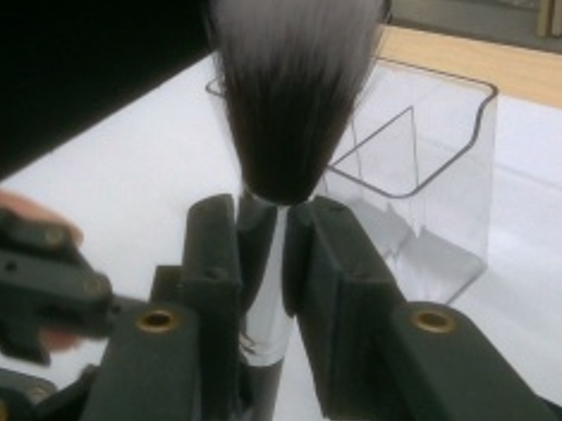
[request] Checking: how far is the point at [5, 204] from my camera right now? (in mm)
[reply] 149 millimeters.
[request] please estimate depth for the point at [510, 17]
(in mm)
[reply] 1800 millimeters.
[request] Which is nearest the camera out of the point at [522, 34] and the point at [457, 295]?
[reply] The point at [457, 295].
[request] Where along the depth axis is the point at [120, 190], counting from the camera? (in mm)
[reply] 390 millimeters.
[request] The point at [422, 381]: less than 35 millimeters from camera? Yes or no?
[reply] No.
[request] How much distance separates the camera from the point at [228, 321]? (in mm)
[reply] 72 millimeters.
